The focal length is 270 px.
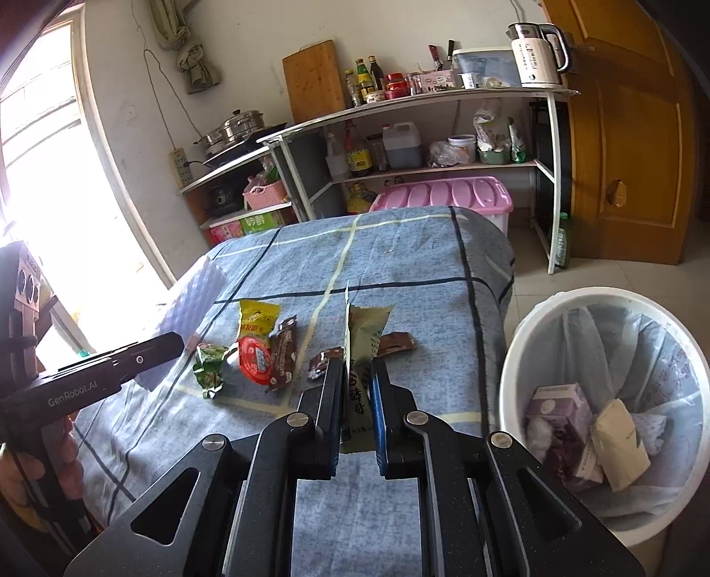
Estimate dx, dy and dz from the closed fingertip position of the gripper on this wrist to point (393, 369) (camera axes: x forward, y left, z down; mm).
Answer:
(84, -31, 20)

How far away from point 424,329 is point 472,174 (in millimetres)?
1133

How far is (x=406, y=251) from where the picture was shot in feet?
1.124

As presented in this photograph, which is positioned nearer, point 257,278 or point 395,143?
point 257,278

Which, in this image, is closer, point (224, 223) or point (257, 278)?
point (257, 278)

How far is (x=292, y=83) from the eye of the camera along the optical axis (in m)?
1.074

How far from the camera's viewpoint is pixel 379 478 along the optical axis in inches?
5.78

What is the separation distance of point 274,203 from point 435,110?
0.870 meters

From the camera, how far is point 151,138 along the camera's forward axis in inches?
37.95

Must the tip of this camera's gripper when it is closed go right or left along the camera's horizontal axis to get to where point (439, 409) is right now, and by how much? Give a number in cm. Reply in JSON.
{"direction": "right", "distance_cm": 5.9}

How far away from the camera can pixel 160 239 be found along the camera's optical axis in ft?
3.795

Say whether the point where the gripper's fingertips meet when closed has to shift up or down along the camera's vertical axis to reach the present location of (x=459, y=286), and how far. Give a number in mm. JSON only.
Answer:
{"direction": "up", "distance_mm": 49}

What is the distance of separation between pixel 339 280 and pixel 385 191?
0.947 metres

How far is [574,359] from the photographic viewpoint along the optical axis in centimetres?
22.1

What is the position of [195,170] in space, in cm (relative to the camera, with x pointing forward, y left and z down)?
(124.9, 90.1, -73.3)

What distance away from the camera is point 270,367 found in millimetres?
247

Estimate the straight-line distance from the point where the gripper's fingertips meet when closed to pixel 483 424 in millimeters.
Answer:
101

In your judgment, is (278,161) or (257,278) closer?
(257,278)

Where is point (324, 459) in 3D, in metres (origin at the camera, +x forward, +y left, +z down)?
(0.067, 0.008, 0.045)

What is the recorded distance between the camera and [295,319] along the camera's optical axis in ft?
0.934

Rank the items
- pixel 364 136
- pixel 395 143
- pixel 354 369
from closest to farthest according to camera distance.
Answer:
1. pixel 354 369
2. pixel 395 143
3. pixel 364 136

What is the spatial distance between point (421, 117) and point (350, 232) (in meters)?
1.019

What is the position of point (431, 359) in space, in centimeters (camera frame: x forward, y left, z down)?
(20.7, -6.2, 4.8)

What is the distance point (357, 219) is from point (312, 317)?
0.775 ft

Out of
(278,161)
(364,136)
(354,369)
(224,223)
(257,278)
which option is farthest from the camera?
(224,223)

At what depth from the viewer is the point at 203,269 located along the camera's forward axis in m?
0.180

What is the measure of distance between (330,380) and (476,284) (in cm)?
21.5
